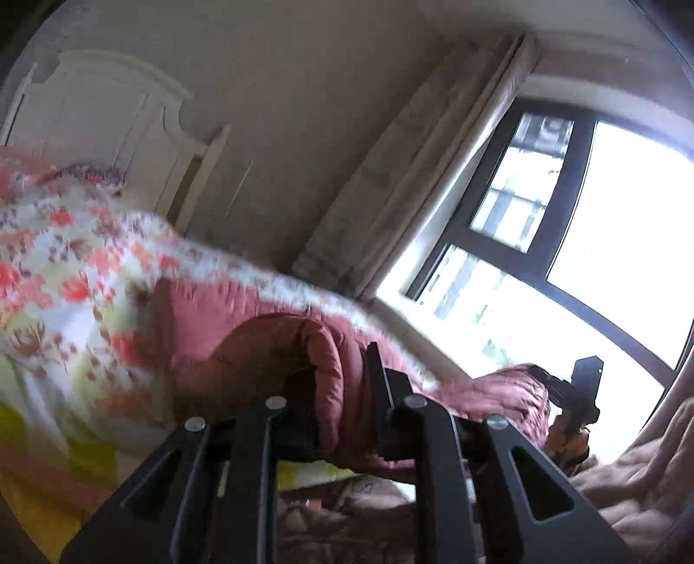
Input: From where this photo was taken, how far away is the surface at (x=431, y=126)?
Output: Roughly 116.2 centimeters from the viewpoint.
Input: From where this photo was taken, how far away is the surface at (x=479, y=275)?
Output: Roughly 126.4 centimeters from the viewpoint.
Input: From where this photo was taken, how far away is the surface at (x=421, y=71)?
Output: Roughly 134.2 centimeters from the viewpoint.
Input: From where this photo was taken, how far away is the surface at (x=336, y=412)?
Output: Roughly 8.0 centimeters from the viewpoint.
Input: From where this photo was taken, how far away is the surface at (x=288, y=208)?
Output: Roughly 145.7 centimeters from the viewpoint.
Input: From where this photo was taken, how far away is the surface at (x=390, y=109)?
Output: Roughly 140.9 centimeters from the viewpoint.
